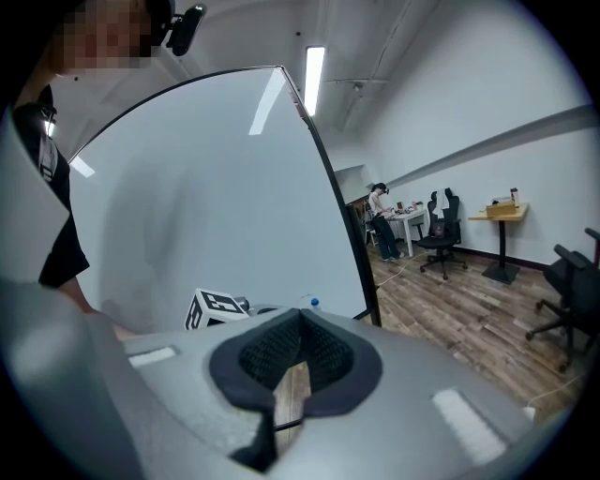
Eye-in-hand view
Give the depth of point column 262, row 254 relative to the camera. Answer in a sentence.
The distance from the camera to point column 262, row 254 is 0.31 meters.
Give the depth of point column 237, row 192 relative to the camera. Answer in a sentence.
The distance from the camera to point column 237, row 192 is 0.30 meters.
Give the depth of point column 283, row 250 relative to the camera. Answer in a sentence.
The distance from the camera to point column 283, row 250 is 0.33 meters.
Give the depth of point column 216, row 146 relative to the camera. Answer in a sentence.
The distance from the camera to point column 216, row 146 is 0.28 meters.
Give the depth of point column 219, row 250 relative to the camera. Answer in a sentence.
The distance from the camera to point column 219, row 250 is 0.29 meters.
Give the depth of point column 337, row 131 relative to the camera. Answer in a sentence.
The distance from the camera to point column 337, row 131 is 3.00 meters.
